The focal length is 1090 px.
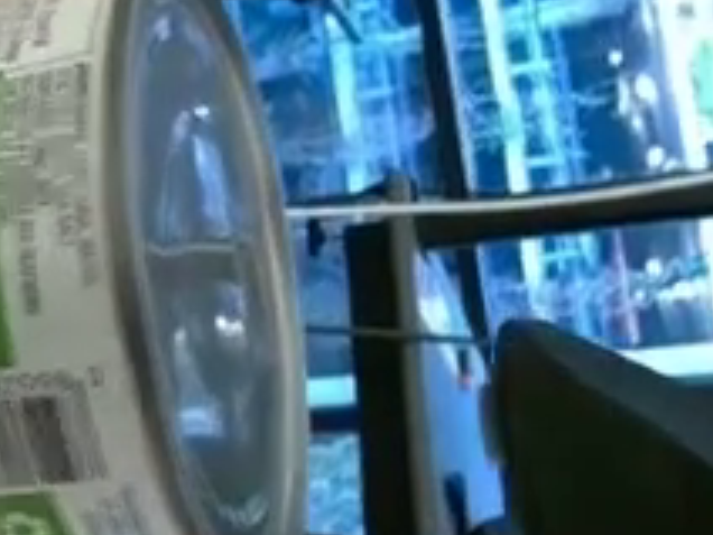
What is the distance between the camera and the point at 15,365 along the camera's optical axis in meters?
0.11

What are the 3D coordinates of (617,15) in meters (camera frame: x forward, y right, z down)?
(2.900, 0.631, -0.638)

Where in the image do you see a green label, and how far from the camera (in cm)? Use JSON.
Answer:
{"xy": [18, 314], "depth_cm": 11.2}

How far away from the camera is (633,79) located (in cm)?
288.6

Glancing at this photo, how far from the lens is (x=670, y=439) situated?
0.08m

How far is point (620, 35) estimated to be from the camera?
2897 millimetres

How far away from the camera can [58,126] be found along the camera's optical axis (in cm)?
11.5

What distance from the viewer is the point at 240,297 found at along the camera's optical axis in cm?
14.9

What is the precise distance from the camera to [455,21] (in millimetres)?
2988

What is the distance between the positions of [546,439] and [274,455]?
0.238ft

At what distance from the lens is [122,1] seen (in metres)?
0.12

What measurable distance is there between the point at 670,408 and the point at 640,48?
2.93 m

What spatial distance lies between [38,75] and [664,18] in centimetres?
291.6

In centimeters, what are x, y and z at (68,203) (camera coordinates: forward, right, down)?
(11.2, -3.0, -0.7)

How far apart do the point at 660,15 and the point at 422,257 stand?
2106 millimetres
